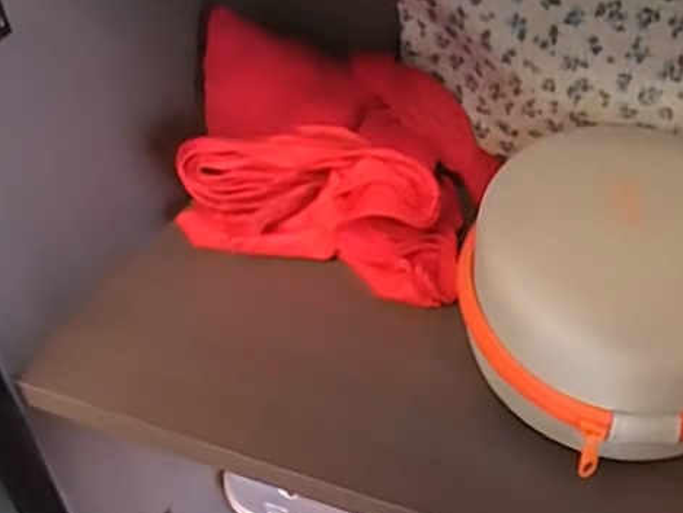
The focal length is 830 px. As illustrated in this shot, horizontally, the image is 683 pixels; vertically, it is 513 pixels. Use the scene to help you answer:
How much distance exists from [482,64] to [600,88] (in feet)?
0.235

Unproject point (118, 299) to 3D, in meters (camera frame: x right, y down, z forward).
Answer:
(-0.138, 0.027, 0.520)

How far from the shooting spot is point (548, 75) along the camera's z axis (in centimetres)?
46.3

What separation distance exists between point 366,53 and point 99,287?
22.1cm

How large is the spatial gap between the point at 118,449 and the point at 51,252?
15.7 cm

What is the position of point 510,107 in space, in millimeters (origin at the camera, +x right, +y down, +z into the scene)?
(102, -90, 496)

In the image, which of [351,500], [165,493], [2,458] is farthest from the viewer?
[165,493]

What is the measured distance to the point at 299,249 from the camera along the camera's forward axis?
0.504m

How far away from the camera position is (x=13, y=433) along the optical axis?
18.81 inches

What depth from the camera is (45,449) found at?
1.657ft

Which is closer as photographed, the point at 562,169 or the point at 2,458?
the point at 562,169

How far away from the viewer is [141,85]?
524mm

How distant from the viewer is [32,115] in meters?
0.457

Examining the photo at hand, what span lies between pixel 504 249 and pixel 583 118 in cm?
13.0

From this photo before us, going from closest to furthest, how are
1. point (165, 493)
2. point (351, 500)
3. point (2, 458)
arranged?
point (351, 500), point (2, 458), point (165, 493)

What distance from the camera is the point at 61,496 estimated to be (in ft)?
1.736

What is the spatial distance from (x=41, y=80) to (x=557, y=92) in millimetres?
286

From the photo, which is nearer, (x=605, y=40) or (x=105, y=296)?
(x=605, y=40)

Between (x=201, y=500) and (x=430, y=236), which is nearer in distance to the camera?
(x=430, y=236)

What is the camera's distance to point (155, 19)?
0.518 metres

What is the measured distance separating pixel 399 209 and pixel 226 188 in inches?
4.07

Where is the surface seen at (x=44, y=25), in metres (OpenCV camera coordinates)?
(-0.160, -0.124, 0.451)

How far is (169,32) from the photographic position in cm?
53.1
